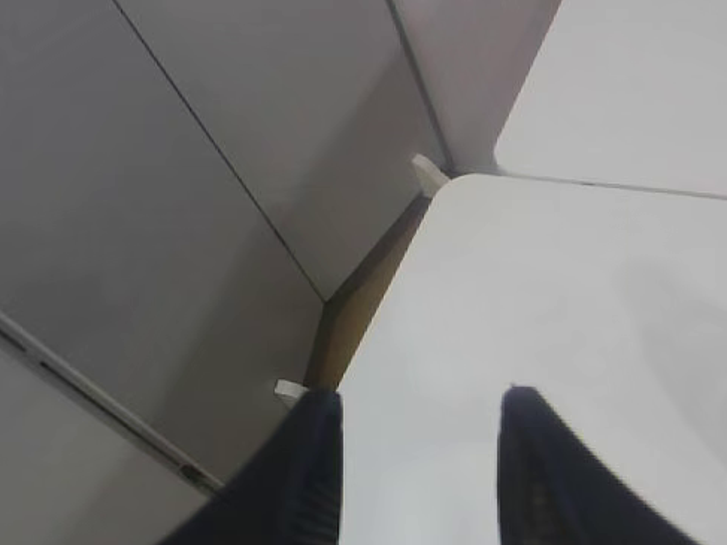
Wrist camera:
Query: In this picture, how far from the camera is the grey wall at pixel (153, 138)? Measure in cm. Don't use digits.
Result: Ninety-eight centimetres.
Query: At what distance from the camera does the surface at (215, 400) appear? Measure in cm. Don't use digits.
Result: One hundred ten centimetres.
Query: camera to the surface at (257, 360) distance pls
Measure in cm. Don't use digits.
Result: One hundred twenty centimetres.
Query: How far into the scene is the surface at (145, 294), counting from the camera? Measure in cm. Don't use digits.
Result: Ninety-eight centimetres.
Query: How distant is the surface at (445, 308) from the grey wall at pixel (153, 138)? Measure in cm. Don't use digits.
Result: Sixty-two centimetres.
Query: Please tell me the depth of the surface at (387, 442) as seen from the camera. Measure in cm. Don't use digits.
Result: Forty-six centimetres.
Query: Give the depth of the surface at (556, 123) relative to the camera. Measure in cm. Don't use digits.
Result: Fifty-eight centimetres.
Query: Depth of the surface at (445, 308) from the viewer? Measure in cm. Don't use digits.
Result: Fifty centimetres.
